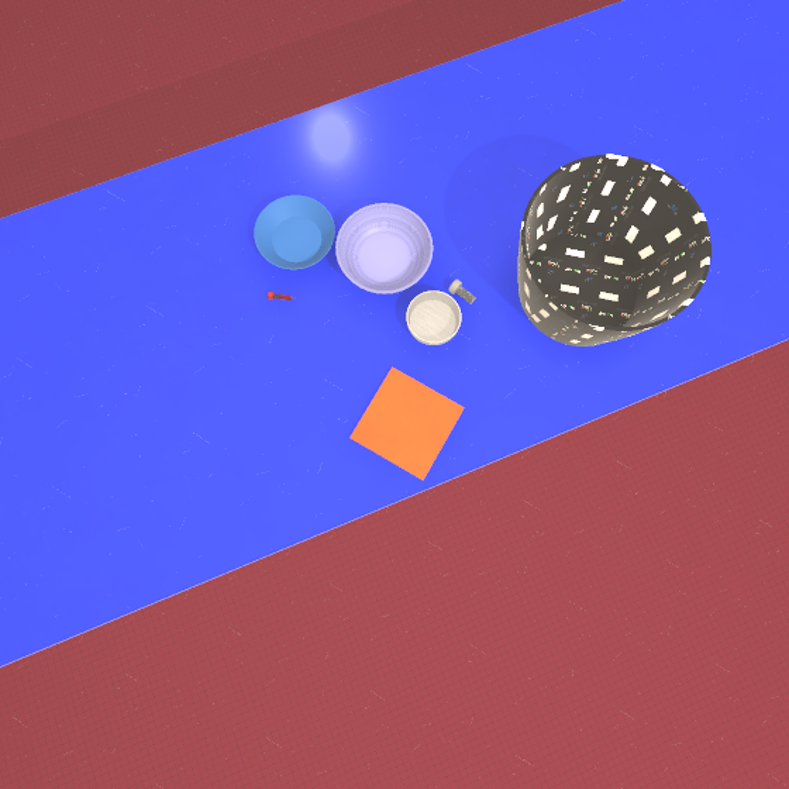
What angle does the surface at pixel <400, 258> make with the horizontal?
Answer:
about 0°
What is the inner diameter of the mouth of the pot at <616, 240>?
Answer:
about 20 cm
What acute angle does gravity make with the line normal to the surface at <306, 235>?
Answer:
about 0°
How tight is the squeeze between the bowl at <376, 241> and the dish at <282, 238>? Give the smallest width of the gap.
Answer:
about 1 cm
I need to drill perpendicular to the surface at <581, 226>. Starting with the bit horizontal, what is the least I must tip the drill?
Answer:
about 12°
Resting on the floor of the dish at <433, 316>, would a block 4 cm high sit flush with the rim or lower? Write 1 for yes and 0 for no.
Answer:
0
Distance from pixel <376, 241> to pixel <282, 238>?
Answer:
about 13 cm
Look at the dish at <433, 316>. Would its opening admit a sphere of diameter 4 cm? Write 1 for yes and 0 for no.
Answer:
1
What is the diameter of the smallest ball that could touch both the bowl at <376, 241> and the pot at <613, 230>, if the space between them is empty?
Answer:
about 11 cm
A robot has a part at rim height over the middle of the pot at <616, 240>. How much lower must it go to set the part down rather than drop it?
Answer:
about 14 cm
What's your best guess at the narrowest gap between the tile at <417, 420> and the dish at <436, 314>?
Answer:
about 5 cm
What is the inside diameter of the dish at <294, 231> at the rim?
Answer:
about 10 cm
